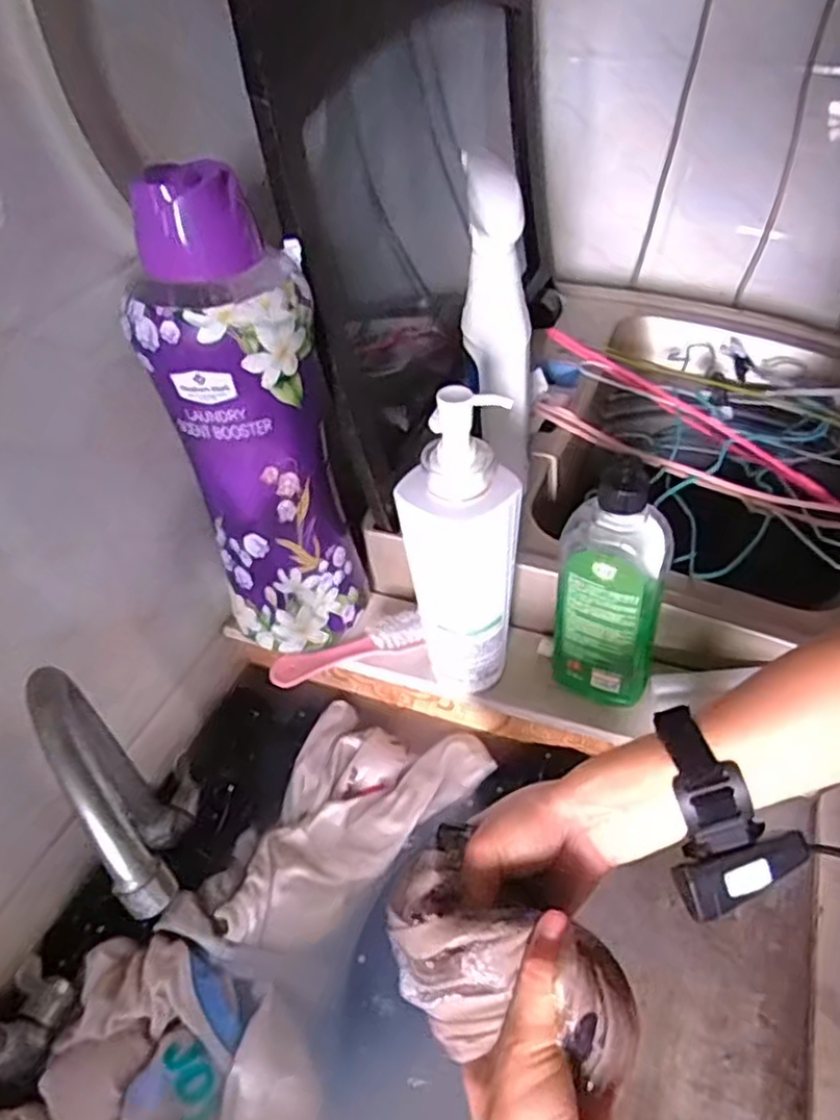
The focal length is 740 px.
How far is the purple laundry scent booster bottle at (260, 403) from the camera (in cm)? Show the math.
Opposite edges: (190, 162), (281, 651)
Actual size ≈ 34.4 cm
Size in the image = sqrt((281 - 190)^2 + (651 - 162)^2) = 497 px
Depth = focal length * actual size / size in the image = 740 * 34.4 / 497 = 51.2 cm
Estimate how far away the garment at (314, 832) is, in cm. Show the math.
Opposite edges: (228, 957), (454, 733)
Actual size ≈ 24.2 cm
Size in the image = sqrt((454 - 228)^2 + (957 - 733)^2) = 318 px
Depth = focal length * actual size / size in the image = 740 * 24.2 / 318 = 56.3 cm
